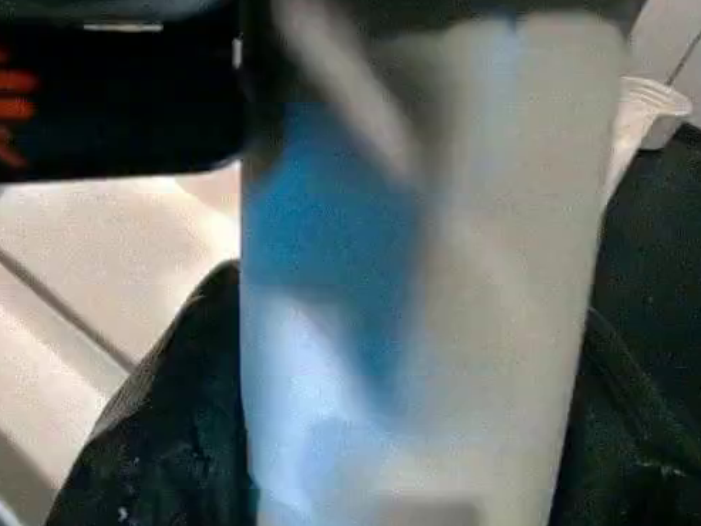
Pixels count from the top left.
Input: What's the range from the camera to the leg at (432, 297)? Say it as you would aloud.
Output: six centimetres
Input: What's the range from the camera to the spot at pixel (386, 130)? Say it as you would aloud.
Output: six centimetres
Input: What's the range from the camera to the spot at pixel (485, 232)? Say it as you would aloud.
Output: six centimetres
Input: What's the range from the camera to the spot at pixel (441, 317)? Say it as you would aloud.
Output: six centimetres
